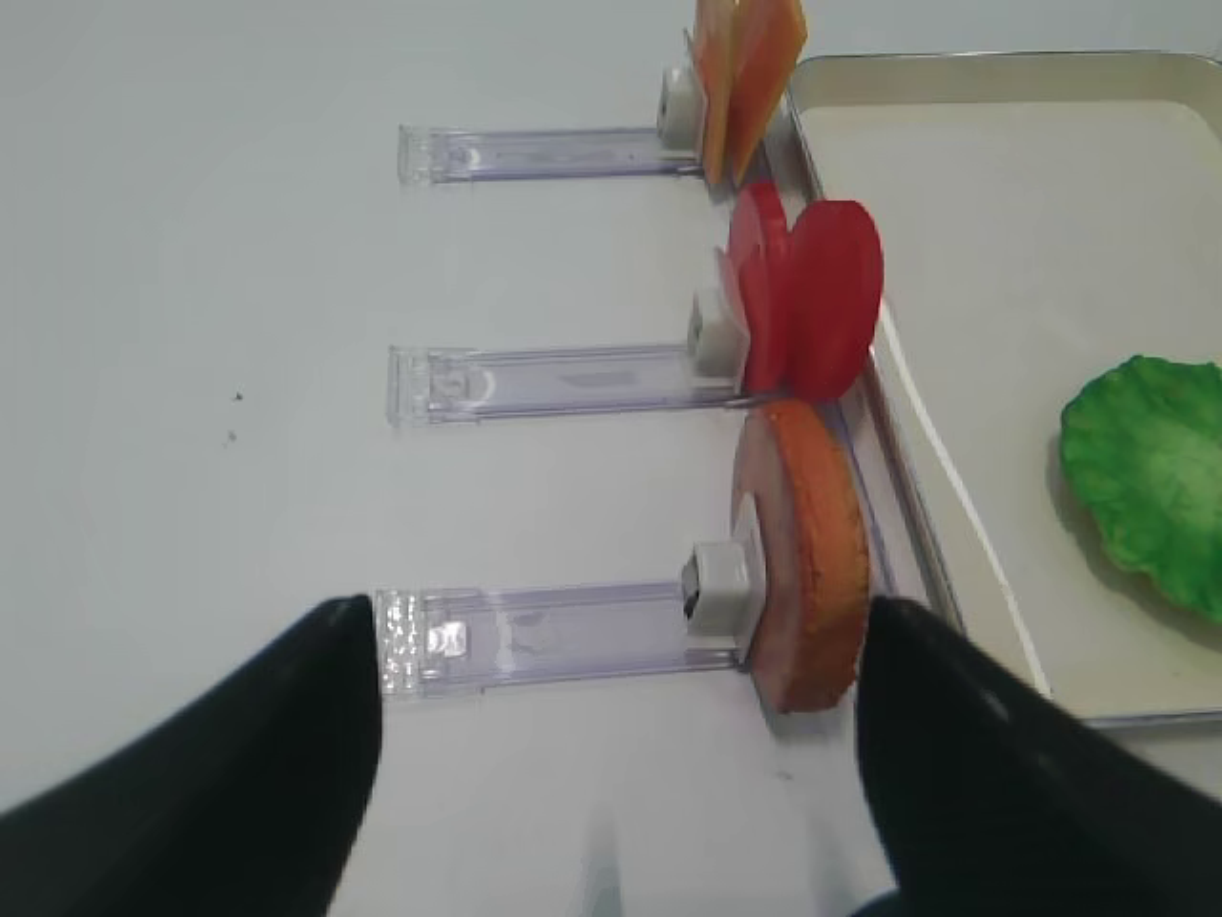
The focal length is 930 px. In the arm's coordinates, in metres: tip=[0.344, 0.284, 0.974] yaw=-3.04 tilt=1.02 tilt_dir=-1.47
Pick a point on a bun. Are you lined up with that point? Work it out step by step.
Bun: pixel (812, 562)
Going straight down, the gripper lands at: (614, 913)
Gap right in the picture ≈ 0.053 m
Gap up in the picture ≈ 0.068 m
Picture right, in the arm's axes = (cos(yaw), sin(yaw)) = (cos(-3.04), sin(-3.04)) = (-0.995, -0.101)
Picture up, in the arm's axes = (-sin(yaw), cos(yaw)) = (0.101, -0.995)
Move = gap right × picture right + gap up × picture up = 0.053 × (-0.995, -0.101) + 0.068 × (0.101, -0.995) = (-0.046, -0.073) m
Goal = tip + move = (0.344, 0.284) + (-0.046, -0.073) = (0.298, 0.211) m
Length of the move = √((-0.046)² + (-0.073)²) = 0.086 m
Lined up (within 0.02 m)? 0.086 ≥ 0.02, so no
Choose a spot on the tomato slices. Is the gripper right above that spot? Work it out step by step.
Tomato slices: pixel (821, 295)
Going straight down, the gripper lands at: (614, 913)
Gap right in the picture ≈ 0.077 m
Gap up in the picture ≈ 0.187 m
Picture right, in the arm's axes = (cos(yaw), sin(yaw)) = (cos(-3.04), sin(-3.04)) = (-0.995, -0.101)
Picture up, in the arm's axes = (-sin(yaw), cos(yaw)) = (0.101, -0.995)
Move = gap right × picture right + gap up × picture up = 0.077 × (-0.995, -0.101) + 0.187 × (0.101, -0.995) = (-0.058, -0.194) m
Goal = tip + move = (0.344, 0.284) + (-0.058, -0.194) = (0.286, 0.090) m
Length of the move = √((-0.058)² + (-0.194)²) = 0.202 m
Lined up (within 0.02 m)? 0.202 ≥ 0.02, so no
